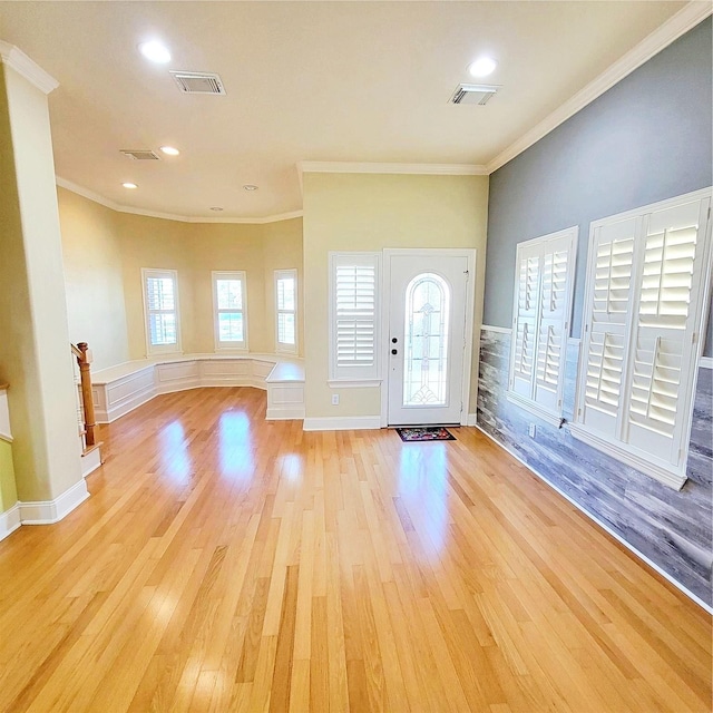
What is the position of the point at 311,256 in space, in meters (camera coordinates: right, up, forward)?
(-0.49, 1.09, 3.94)

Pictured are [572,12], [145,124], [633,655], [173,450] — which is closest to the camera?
[633,655]

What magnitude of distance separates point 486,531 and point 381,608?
94 centimetres

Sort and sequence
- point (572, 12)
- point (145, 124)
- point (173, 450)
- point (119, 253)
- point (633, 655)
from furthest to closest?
point (119, 253) → point (173, 450) → point (145, 124) → point (572, 12) → point (633, 655)

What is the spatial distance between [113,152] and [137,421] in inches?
119

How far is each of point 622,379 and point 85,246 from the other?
6.06m

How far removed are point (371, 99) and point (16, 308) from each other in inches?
107

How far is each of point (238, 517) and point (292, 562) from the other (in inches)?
24.4

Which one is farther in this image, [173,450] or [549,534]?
[173,450]

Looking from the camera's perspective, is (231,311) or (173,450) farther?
(231,311)

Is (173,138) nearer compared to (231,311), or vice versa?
(173,138)

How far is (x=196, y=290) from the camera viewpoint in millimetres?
6414

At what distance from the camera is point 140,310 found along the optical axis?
5840 mm

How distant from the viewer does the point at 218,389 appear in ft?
20.7

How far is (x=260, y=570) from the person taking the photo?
200cm

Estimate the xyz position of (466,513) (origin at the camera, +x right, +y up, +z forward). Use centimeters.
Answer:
(78, -111, 256)

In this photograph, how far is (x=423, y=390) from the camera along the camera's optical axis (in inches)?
167

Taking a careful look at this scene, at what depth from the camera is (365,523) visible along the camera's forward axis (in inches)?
96.0

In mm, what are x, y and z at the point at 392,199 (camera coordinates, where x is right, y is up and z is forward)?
(393, 1700, 3922)

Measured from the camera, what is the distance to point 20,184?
7.07 feet

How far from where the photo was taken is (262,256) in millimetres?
6441

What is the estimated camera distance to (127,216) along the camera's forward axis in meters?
5.63

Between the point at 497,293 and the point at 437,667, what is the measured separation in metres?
3.28
